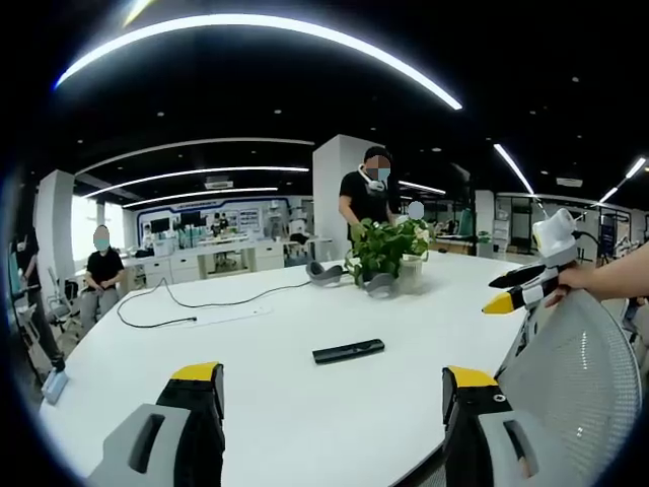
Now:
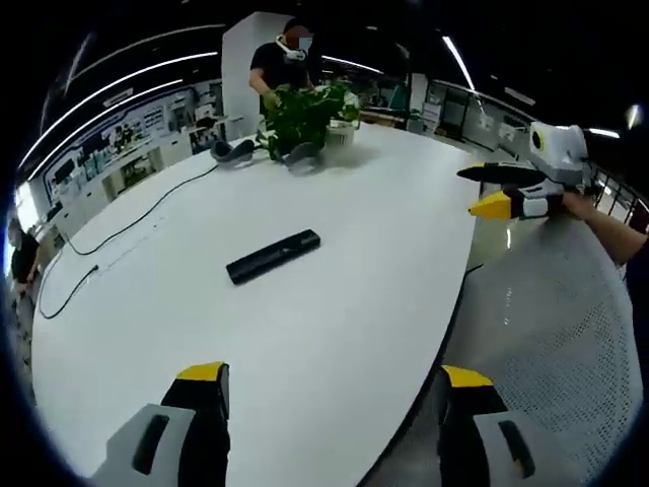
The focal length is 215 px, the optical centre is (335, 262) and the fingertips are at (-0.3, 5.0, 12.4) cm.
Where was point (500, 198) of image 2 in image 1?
[503, 295]
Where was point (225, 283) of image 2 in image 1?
[308, 362]
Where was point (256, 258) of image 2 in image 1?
[335, 350]
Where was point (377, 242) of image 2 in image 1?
[429, 352]
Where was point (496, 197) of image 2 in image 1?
[500, 295]
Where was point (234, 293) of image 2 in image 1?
[313, 370]
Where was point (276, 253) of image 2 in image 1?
[350, 350]
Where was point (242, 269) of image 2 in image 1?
[324, 355]
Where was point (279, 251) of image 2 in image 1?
[353, 350]
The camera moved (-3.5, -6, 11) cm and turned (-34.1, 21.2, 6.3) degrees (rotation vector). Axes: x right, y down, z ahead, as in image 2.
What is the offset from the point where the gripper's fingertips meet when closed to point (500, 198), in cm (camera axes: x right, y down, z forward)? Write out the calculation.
Same point in image 1: (503, 295)
Lens distortion: large, but it mostly cancels out here
With the camera's turn undone = (503, 295) rotated by (34.1, -21.2, -6.3) degrees = (405, 151)
Shift in x = 405 - 500 = -95 px
Pixels from centre = 405 - 335 = 70 px
Depth = (focal length * move right - pixels from centre * move ahead) / shift = (215 * (-3.5) - 70 * 11) / (-95) = (-752.5 - 770) / (-95) = -1522.5 / (-95) = 16.0 cm
Right of the camera: about 16.3 cm
Down from the camera: about -6.4 cm
Offset = (right, down, depth) - fingertips = (16.3, -6.4, 16.0) - (-0.3, 5.0, 12.4) = (16.6, -11.4, 3.6) cm
Between the fingers? no
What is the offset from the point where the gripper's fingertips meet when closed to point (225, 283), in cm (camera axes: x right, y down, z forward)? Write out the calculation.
Same point in image 1: (308, 362)
Lens distortion: too large to triangulate
Depth: about 27.5 cm
Right of the camera: about -15.6 cm
Down from the camera: about 3.0 cm
Offset = (right, down, depth) - fingertips = (-15.6, 3.0, 27.5) - (-0.3, 5.0, 12.4) = (-15.3, -2.0, 15.1) cm
Between the fingers? no
